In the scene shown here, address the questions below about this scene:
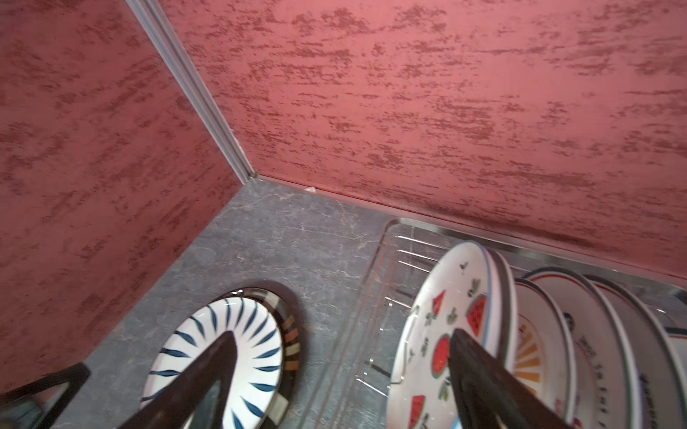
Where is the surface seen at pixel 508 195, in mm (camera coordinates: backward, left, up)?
(-375, -263, 20)

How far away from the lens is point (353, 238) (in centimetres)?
48.3

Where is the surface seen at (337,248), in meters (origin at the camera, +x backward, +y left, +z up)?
(-0.476, 0.003, -0.075)

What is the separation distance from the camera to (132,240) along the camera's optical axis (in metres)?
0.51

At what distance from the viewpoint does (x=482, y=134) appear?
0.33 metres

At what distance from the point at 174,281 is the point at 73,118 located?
0.32m

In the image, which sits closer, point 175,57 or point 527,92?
point 527,92

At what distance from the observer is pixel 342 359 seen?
353mm

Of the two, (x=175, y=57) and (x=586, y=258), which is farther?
(x=175, y=57)

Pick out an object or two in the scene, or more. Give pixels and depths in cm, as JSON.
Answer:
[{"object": "orange-sunburst plate", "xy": [528, 356], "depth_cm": 20.2}]

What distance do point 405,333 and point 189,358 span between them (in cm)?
32.7

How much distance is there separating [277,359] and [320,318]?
0.08 metres

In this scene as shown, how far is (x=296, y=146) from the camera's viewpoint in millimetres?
541

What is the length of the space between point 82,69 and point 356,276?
1.849 ft

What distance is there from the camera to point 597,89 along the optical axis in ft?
0.80

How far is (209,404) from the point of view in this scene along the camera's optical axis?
0.258ft

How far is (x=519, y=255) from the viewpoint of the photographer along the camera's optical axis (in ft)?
1.29

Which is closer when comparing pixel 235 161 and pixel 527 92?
pixel 527 92
